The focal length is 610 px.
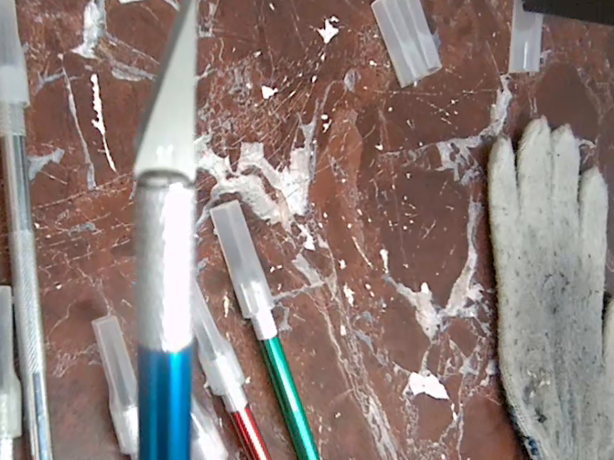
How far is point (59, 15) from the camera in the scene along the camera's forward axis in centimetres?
19.5

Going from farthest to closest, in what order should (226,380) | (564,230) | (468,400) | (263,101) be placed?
(564,230)
(468,400)
(263,101)
(226,380)

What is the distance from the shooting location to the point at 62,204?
0.615ft

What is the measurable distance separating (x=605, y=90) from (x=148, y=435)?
1.524 feet

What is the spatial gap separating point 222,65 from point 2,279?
11.9cm

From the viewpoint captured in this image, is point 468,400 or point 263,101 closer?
point 263,101

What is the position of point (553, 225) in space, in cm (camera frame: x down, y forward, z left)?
(-0.2, 39.0, -13.2)

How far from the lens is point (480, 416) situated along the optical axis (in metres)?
0.326

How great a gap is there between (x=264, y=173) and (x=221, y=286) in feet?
0.161

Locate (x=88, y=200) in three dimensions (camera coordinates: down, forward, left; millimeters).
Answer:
(-9, 194, 73)

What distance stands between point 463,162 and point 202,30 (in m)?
0.166

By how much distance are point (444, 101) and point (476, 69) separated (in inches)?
1.51

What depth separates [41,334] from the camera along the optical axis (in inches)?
6.72

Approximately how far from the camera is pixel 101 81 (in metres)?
0.203

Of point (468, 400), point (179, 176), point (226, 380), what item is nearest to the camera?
point (179, 176)

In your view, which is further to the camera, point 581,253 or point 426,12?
point 581,253

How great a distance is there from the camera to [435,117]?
0.337m

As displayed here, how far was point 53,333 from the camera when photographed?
179 mm

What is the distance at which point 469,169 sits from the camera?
351mm

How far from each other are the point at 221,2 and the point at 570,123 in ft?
0.885

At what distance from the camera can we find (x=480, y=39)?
1.235 feet

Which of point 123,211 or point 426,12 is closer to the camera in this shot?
point 123,211

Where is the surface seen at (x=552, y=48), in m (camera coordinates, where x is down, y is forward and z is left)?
(-0.106, 0.434, -0.145)
